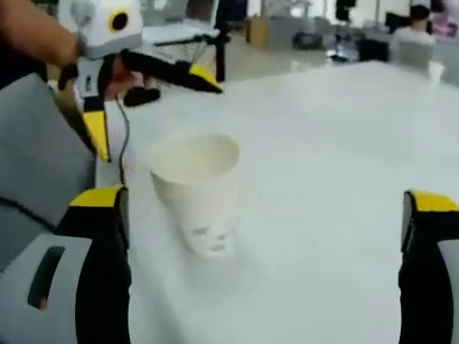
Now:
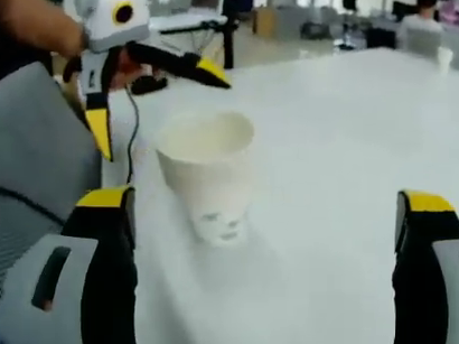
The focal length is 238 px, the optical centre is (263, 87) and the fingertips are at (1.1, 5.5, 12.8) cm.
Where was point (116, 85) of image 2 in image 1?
[110, 95]
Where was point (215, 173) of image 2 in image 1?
[204, 191]
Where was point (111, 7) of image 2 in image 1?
[107, 15]
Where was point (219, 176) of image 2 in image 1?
[208, 194]
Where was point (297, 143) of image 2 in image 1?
[285, 159]
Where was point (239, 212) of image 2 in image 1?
[226, 227]
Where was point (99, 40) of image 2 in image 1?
[94, 48]
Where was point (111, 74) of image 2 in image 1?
[106, 82]
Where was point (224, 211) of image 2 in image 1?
[212, 226]
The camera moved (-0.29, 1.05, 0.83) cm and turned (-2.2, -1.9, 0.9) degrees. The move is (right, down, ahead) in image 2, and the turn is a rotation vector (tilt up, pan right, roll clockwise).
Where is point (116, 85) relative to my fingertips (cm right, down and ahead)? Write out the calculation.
Same point in image 1: (110, 95)
Lens distortion: too large to triangulate
Depth ≈ 28.1 cm
Right of the camera ≈ -20.0 cm
Down from the camera ≈ -0.3 cm
From the fingertips = (right, down, depth) − fingertips = (-20.0, -0.3, 28.1) − (1.1, 5.5, 12.8) = (-21.1, -5.8, 15.3) cm
Between the fingers? no
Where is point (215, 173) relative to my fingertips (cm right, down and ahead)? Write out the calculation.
Same point in image 1: (204, 191)
Lens distortion: too large to triangulate
Depth ≈ 13.8 cm
Right of the camera ≈ -3.0 cm
Down from the camera ≈ 5.3 cm
From the fingertips = (right, down, depth) − fingertips = (-3.0, 5.3, 13.8) − (1.1, 5.5, 12.8) = (-4.1, -0.2, 1.0) cm
Between the fingers? maybe
